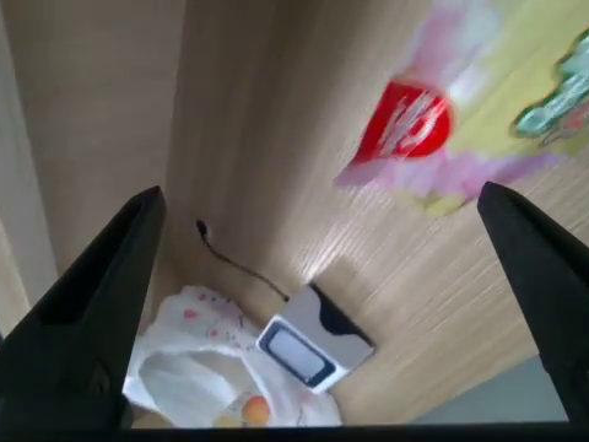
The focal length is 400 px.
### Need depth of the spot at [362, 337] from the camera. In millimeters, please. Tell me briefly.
The estimated depth of the spot at [362, 337] from the camera is 471 mm.

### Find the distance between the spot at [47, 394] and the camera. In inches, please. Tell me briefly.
The depth of the spot at [47, 394] is 2.5 in.

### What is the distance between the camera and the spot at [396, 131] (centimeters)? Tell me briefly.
Relative to the camera, the spot at [396, 131] sits at a depth of 33.5 cm.

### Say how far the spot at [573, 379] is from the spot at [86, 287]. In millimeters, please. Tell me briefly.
Measured in 3D, the distance from the spot at [573, 379] to the spot at [86, 287] is 105 mm.

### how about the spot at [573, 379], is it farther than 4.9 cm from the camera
Yep.

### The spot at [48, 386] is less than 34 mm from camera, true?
Nope.

